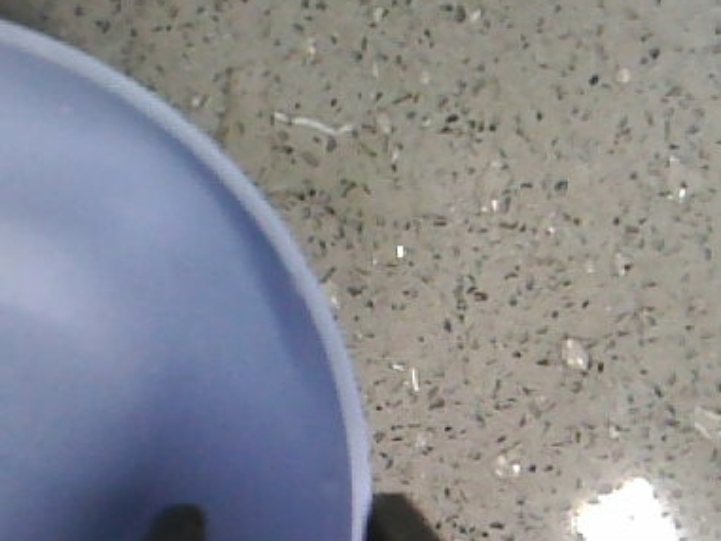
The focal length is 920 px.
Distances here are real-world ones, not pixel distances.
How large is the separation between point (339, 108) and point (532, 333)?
0.067m

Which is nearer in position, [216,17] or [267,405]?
[267,405]

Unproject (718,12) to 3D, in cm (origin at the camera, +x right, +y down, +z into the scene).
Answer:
(8.0, -5.8, 21.9)

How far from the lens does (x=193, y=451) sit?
0.177m

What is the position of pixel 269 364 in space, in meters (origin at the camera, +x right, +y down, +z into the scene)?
(-0.017, 0.017, 0.168)

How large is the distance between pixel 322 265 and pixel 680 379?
0.284 feet

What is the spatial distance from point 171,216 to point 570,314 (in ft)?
0.325

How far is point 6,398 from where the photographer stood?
184 mm

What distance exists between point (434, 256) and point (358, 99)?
39 millimetres

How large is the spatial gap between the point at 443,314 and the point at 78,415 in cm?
8.3

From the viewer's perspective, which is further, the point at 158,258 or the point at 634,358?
the point at 634,358

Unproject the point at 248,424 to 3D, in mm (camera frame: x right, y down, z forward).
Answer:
(-21, 29, 170)

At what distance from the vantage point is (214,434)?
174mm

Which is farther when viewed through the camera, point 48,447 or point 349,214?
point 349,214

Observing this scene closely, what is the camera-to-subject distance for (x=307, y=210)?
206 millimetres

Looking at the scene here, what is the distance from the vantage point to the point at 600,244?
0.216 metres

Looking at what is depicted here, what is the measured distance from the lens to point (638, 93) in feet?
0.712

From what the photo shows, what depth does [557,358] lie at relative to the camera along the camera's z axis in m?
0.217

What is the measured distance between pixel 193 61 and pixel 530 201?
0.081 m

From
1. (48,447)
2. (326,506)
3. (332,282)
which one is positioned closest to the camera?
(326,506)

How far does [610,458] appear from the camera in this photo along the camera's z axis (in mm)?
218

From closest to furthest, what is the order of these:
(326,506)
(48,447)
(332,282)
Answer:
(326,506), (48,447), (332,282)

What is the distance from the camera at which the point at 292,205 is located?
0.672 feet
